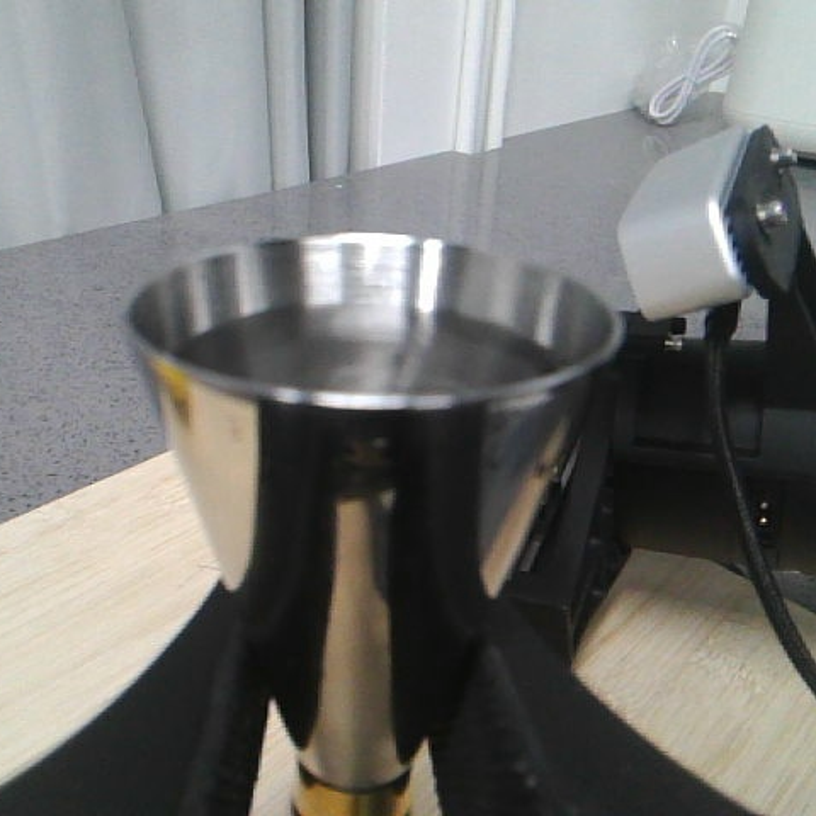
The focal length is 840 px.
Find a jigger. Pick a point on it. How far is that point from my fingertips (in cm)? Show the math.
Where the fingertips would meet: at (353, 611), depth ~ 11.6 cm
Jigger: at (413, 339), depth ~ 10.1 cm
Ahead = object depth - fingertip depth = 10.1 - 11.6 = -1.5 cm
Right of the fingertips ~ 0.7 cm
Down from the fingertips ~ -3.7 cm
Total distance = sqrt(ahead**2 + right**2 + down**2) = sqrt((-1.5)**2 + 0.7**2 + (-3.7)**2) = 4.1 cm
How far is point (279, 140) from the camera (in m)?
0.742
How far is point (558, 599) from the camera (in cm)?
19.6
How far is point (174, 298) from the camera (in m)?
0.093
